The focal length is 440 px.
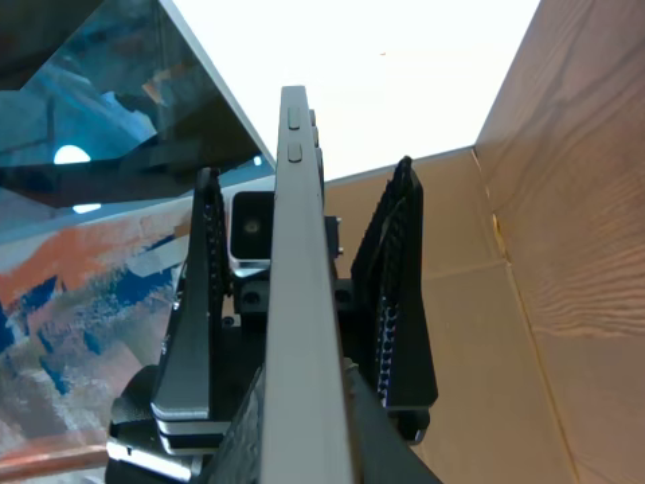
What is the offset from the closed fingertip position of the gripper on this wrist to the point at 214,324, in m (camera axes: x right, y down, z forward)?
(-0.029, -0.007, 0.047)

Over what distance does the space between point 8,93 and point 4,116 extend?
0.176ft

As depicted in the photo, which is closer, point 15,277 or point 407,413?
point 407,413

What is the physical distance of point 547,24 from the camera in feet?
1.526

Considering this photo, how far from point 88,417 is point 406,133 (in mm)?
800

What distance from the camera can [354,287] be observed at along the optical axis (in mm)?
188

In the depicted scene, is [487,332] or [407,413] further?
[487,332]

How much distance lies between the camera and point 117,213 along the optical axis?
903 mm

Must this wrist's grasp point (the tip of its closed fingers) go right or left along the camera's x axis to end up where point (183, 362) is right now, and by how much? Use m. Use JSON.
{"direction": "left", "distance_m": 0.037}

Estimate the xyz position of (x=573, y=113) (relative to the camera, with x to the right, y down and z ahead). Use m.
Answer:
(0.256, -0.132, 0.460)

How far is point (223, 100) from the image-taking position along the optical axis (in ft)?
1.992

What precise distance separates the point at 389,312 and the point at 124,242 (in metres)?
0.873

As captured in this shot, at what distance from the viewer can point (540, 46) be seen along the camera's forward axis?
1.612ft

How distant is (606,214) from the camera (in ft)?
1.452

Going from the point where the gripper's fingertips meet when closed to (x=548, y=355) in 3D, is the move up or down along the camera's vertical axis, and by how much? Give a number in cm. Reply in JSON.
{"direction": "down", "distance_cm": 14.0}

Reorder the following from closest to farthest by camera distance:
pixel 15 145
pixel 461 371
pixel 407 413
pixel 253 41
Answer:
pixel 407 413, pixel 253 41, pixel 15 145, pixel 461 371

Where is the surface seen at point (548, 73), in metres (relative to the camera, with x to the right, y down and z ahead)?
(0.247, -0.185, 0.489)

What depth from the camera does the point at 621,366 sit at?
48.1 centimetres

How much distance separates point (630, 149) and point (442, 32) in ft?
0.742

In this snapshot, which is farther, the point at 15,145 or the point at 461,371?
the point at 461,371

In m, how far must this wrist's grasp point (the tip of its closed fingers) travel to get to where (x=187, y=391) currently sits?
0.054

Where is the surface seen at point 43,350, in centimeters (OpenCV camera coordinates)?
(-57.7, 22.4, 86.2)

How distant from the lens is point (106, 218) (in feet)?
2.979

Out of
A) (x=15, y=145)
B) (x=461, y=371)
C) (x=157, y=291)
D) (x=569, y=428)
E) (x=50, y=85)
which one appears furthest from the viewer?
(x=157, y=291)

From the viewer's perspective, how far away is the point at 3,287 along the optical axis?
2.966 feet

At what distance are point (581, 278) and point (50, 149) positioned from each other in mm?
760

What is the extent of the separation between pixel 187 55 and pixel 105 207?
51.2 cm
